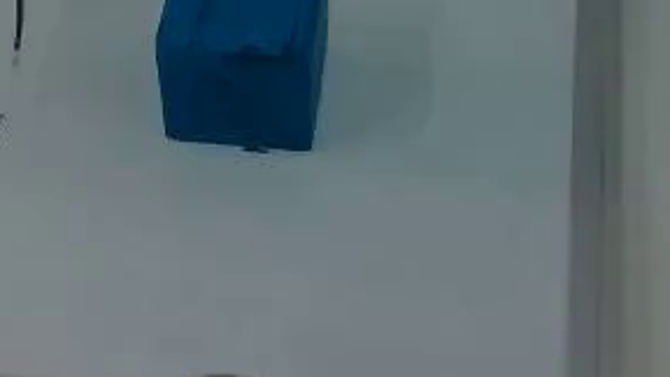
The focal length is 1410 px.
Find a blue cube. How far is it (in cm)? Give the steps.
Position in the image: (243, 31)
Edges: (156, 34), (323, 49)
Apparent span = √((323 - 156)² + (49 - 34)²) = 168 px
Physical span ≈ 5.1 cm
Distance from the camera = focal length · physical span / apparent span = 1410 · 5.1 / 168 = 42.8 cm
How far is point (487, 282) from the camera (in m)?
0.429
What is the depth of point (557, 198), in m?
0.448
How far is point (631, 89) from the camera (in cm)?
48.2
